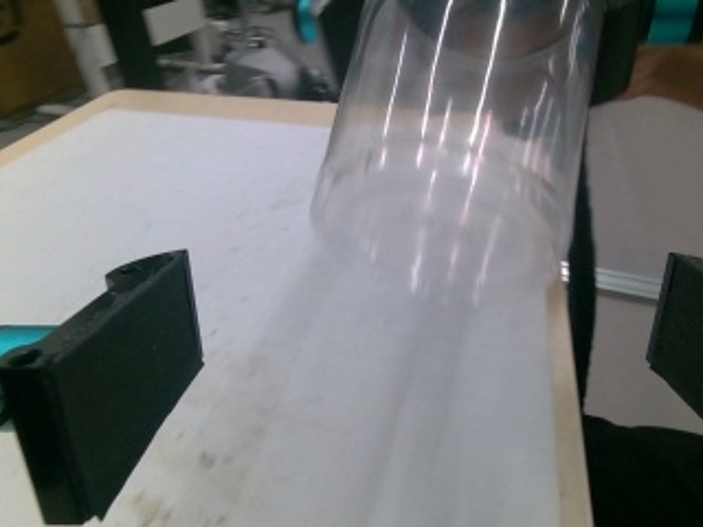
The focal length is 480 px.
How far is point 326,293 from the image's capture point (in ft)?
1.057

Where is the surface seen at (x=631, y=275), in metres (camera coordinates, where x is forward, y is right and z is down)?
(1.222, 0.746, 0.032)

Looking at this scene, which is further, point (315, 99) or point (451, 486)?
point (315, 99)

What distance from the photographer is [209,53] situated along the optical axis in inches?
106.07

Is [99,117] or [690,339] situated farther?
[99,117]

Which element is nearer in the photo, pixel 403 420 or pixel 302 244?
pixel 403 420

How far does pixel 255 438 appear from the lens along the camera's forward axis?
240mm

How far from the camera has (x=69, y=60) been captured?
2.319 meters

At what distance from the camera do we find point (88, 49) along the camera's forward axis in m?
1.955

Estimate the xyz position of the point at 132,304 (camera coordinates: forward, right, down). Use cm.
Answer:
(7.5, -3.3, 0.6)

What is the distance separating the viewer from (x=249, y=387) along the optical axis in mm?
264

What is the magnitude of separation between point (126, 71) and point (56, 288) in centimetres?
117.5

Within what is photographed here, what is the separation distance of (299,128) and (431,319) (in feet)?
1.038

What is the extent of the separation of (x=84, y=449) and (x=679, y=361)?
0.322 feet

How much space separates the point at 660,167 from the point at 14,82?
2.686 metres

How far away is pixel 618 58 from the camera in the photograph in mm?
104

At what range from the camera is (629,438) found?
1.208 ft
